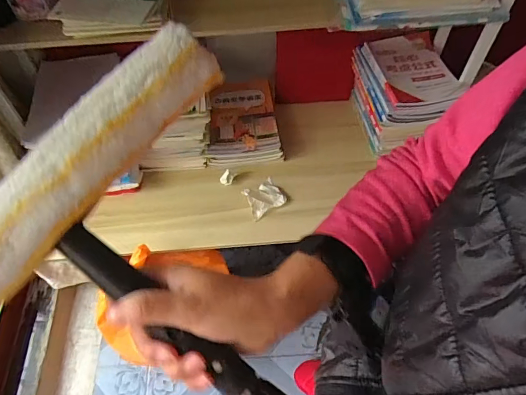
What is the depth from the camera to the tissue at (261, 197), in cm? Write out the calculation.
Edge pixels: (251, 211), (286, 194)
Actual size across the view ~ 10.8 cm
Size in pixels = sqrt((286 - 251)**2 + (211 - 194)**2) = 39 px
Focal length ~ 390 px
Depth = focal length * actual size / size in pixels = 390 * 10.8 / 39 = 108.0 cm
